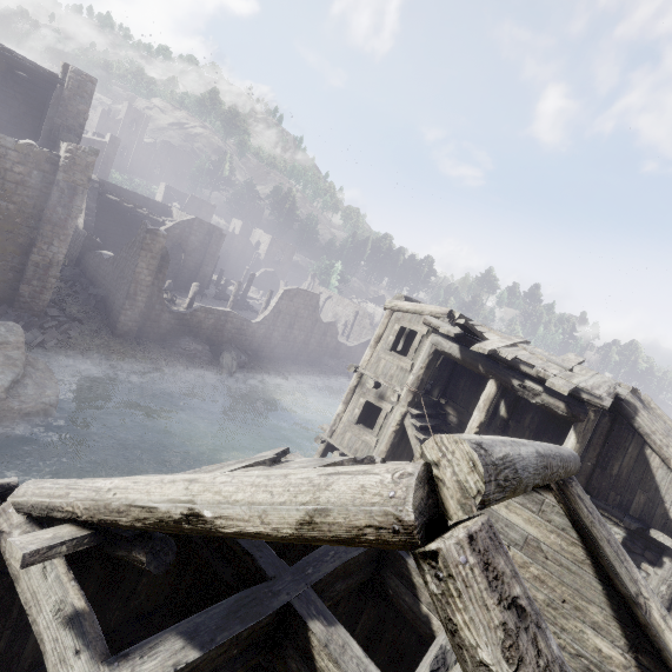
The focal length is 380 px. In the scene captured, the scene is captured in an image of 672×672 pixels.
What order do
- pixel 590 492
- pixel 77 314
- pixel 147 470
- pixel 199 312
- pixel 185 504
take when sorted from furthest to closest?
pixel 199 312 > pixel 77 314 > pixel 147 470 > pixel 590 492 > pixel 185 504

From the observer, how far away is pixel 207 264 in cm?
3688

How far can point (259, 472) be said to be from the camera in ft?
9.05

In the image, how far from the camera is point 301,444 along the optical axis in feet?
77.1

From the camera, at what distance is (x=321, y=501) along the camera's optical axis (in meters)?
2.21

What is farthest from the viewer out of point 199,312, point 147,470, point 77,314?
point 199,312

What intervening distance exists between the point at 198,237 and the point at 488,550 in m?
37.9

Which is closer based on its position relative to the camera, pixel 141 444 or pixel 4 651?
pixel 4 651

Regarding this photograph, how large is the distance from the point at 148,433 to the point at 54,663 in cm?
1616

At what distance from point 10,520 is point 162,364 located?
21.4 meters

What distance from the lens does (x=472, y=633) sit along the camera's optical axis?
1.70 metres

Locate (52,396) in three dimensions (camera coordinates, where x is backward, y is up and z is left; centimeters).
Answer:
(-1574, -239, 1140)

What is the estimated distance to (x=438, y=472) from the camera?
2164 millimetres

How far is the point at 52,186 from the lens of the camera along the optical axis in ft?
62.5

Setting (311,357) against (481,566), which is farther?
(311,357)

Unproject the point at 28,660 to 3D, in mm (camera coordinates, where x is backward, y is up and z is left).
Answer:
(-5590, -4493, 4248)

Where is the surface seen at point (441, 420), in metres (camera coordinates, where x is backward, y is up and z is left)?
(-13.06, -2.92, -3.69)

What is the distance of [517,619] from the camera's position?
5.48ft

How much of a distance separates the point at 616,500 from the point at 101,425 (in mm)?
19245

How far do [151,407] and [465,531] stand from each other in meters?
21.3

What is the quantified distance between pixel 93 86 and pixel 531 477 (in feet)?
95.3

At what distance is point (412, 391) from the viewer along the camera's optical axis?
11863mm

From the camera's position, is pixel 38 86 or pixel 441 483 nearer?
pixel 441 483
